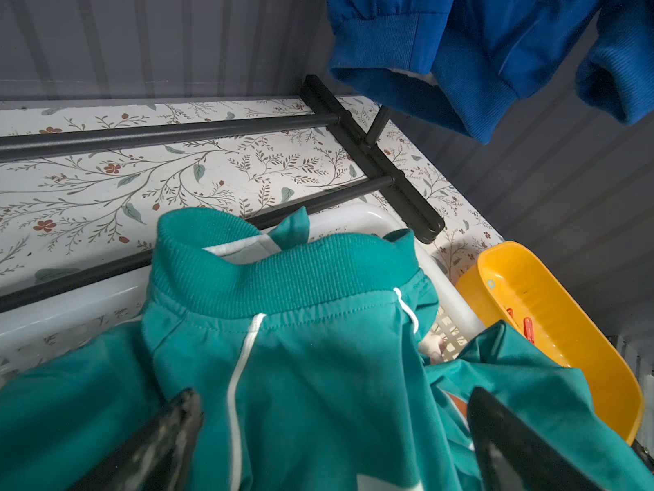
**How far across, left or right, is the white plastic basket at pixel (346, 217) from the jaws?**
1.6 cm to the right.

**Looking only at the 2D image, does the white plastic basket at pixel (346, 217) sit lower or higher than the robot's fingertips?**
Higher.

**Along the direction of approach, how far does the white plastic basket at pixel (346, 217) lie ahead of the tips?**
19.0 cm.

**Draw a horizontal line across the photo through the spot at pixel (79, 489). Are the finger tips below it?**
No.

